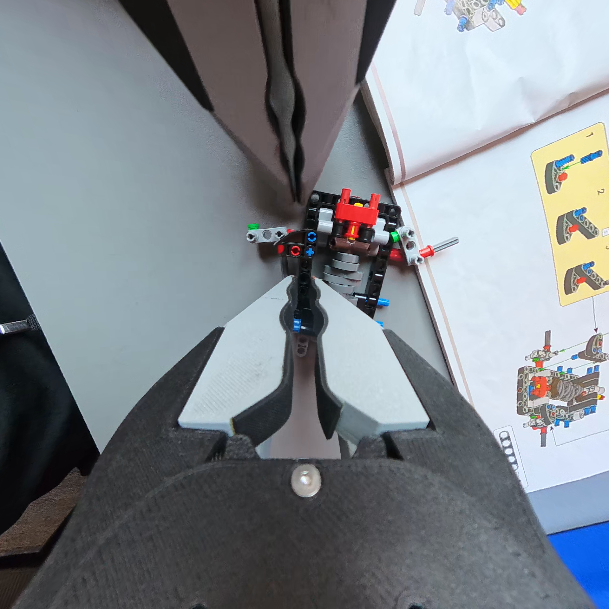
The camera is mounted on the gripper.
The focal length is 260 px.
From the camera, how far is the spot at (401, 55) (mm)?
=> The depth is 132 millimetres.
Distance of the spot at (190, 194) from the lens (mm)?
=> The camera is 162 millimetres from the spot at (190, 194).
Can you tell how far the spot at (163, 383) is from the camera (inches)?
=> That's 2.9 inches.
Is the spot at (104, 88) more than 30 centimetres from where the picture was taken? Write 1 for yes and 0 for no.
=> 0
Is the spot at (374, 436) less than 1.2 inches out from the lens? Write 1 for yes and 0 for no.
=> 0
